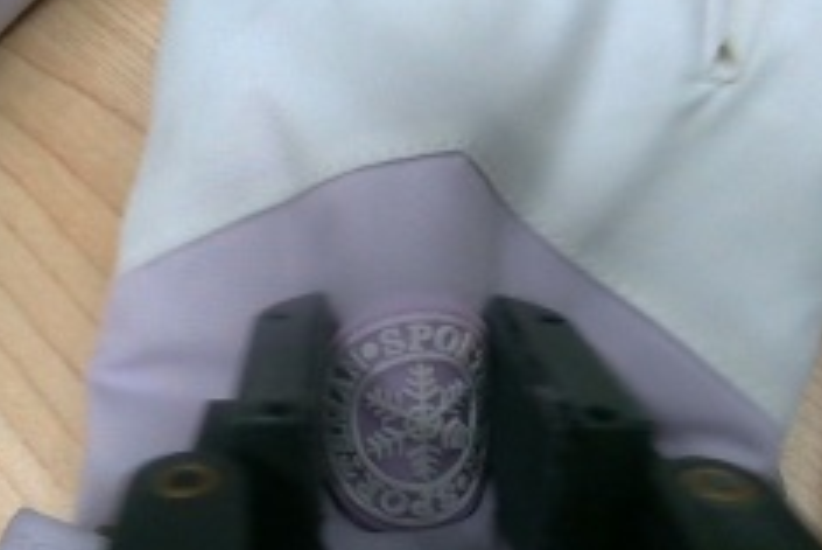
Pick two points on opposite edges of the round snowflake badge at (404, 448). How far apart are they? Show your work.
Actual size ≈ 2.7 cm
Opposite edges: (404, 317), (404, 527)
Size in the image = 527 - 317 = 210 px
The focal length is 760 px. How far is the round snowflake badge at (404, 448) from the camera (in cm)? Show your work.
Depth = focal length * actual size / size in the image = 760 * 2.7 / 210 = 9.8 cm
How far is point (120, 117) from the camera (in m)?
0.150
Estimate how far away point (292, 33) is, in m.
0.110
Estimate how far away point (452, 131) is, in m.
0.106
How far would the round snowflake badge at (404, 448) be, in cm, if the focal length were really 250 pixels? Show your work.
Depth = focal length * actual size / size in the image = 250 * 2.7 / 210 = 3.2 cm
